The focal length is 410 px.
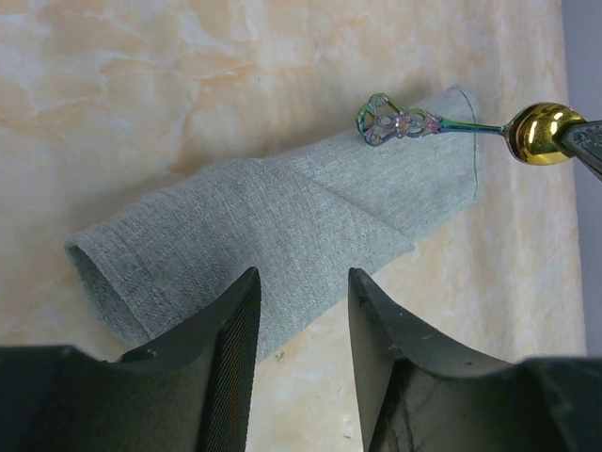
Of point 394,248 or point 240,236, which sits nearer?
point 240,236

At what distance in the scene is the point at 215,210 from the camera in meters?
0.153

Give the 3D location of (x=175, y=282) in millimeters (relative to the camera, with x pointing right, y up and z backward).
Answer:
(-44, -20, -144)

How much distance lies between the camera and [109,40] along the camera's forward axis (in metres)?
0.152

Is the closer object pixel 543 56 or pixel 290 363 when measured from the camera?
pixel 290 363

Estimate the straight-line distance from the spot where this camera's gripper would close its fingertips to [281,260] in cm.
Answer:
2.9

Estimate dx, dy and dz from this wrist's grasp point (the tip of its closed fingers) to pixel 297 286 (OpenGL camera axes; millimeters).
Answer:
(-3, -8, -35)

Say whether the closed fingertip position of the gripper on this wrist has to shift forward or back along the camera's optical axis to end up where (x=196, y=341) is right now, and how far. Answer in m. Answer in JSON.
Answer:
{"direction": "back", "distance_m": 0.067}

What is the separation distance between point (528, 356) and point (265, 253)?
1.391 feet

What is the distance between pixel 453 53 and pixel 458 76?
1.9 cm

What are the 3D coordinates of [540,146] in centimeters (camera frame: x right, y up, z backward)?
(16.4, 5.4, -27.4)

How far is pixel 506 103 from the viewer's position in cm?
40.2

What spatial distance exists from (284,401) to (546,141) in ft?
0.784

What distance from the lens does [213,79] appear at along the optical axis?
0.596 ft

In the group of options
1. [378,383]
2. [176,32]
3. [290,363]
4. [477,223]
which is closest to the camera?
[378,383]

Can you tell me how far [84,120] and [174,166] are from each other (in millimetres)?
37

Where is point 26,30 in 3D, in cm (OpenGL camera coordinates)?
(-9.1, 6.5, -13.4)

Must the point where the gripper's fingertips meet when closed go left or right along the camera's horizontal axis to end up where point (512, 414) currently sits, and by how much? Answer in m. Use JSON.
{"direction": "right", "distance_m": 0.019}

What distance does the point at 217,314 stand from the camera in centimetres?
9.9

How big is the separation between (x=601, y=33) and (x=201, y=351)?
2.283ft

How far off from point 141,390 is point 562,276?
620mm

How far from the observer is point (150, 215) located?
139 mm

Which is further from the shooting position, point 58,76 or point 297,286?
point 297,286

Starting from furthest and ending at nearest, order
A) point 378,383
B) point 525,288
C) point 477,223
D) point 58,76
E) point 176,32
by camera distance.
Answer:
point 525,288 → point 477,223 → point 176,32 → point 58,76 → point 378,383

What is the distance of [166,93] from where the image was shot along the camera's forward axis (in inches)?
6.58

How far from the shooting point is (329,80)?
0.231 m

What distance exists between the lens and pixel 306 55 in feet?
0.717
